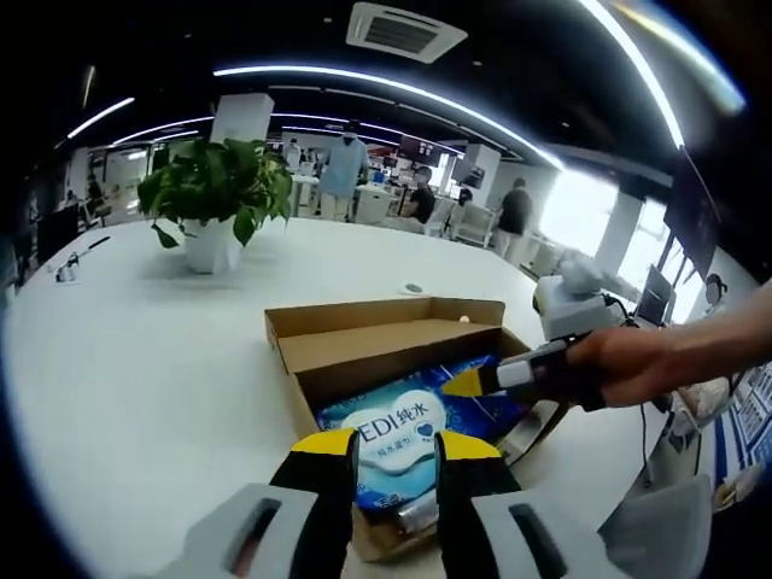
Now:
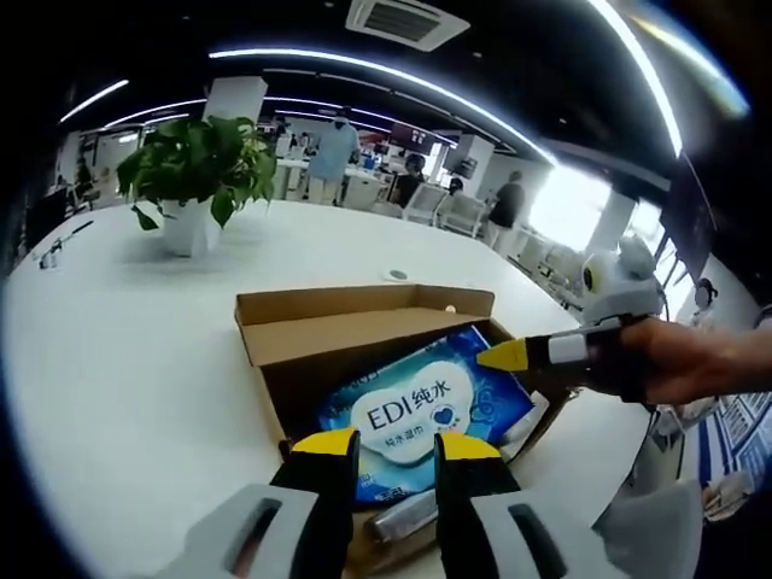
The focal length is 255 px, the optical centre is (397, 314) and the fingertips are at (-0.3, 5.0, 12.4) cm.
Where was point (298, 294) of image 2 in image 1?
[323, 309]
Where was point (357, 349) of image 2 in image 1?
[383, 357]
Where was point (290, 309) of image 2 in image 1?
[319, 322]
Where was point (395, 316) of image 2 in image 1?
[412, 327]
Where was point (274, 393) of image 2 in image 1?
[308, 398]
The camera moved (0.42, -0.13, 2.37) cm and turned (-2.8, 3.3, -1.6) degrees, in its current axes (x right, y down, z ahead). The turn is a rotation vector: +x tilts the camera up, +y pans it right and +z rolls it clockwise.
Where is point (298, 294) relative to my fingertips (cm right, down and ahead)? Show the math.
Match in image 1: (323, 309)
Lens distortion: small
Corrected for the turn = (323, 309) rotated by (2.8, -3.3, 1.6) degrees = (307, 294)
Parallax in x = 307 - 298 = 9 px, too small to triangulate
Estimated depth ≈ 31.4 cm
Right of the camera ≈ -12.9 cm
Down from the camera ≈ -2.5 cm
From the fingertips = (right, down, depth) - fingertips = (-12.9, -2.5, 31.4) - (-0.3, 5.0, 12.4) = (-12.6, -7.5, 19.0) cm
Is that point where the fingertips would close? no
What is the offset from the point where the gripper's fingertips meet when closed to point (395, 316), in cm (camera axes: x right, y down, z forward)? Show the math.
Match in image 1: (412, 327)
Lens distortion: small
Corrected for the turn = (412, 327) rotated by (2.8, -3.3, 1.6) degrees = (397, 315)
Parallax in x = 397 - 395 = 2 px, too small to triangulate
Estimated depth ≈ 34.3 cm
Right of the camera = (x - centre x) · depth / focal length = (395 - 397) · 34.3 / 255 = -0.3 cm
Down from the camera = (y - centre y) · depth / focal length = (316 - 314) · 34.3 / 255 = 0.3 cm
From the fingertips = (right, down, depth) - fingertips = (-0.3, 0.3, 34.3) - (-0.3, 5.0, 12.4) = (0.0, -4.7, 21.9) cm
Is that point where the fingertips would close? no
